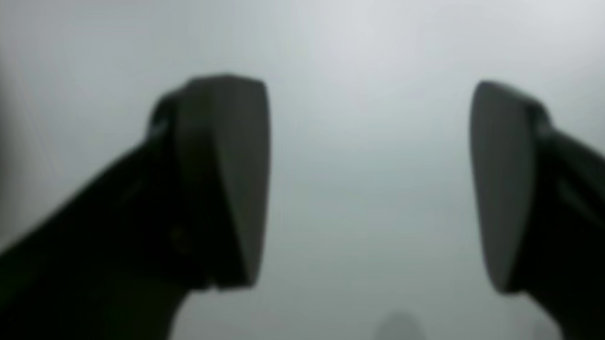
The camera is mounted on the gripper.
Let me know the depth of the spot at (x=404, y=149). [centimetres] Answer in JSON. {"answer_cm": 20}
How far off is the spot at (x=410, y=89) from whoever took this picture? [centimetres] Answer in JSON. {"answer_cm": 21}
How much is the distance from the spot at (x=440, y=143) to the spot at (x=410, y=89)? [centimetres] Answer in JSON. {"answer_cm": 3}
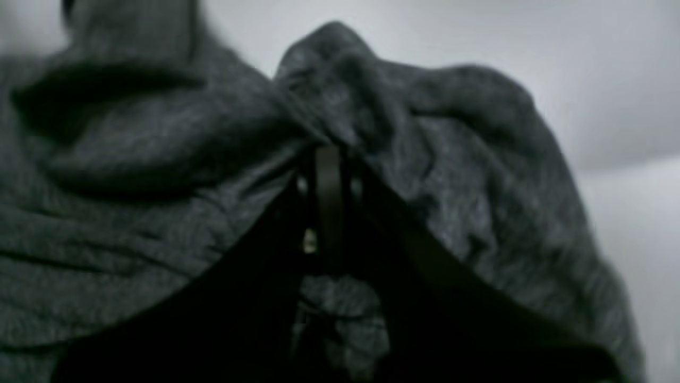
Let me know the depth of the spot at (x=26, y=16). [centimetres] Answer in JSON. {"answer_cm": 13}
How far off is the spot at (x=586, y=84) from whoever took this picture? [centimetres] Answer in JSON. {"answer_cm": 11}
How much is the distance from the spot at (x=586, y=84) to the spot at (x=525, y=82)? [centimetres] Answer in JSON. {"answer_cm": 2}
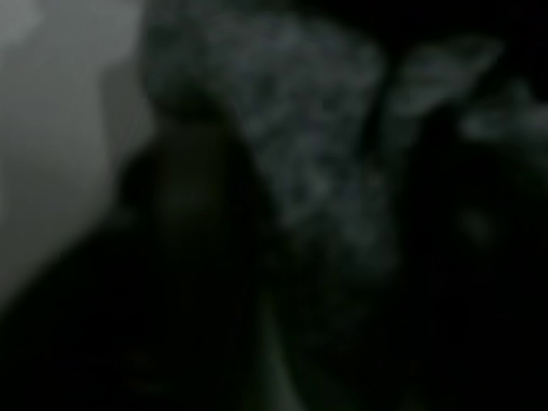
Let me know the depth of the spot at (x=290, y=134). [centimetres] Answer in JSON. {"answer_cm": 10}
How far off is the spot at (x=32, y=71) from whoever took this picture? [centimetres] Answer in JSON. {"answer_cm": 12}
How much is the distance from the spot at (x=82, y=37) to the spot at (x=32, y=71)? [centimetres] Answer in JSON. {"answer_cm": 1}
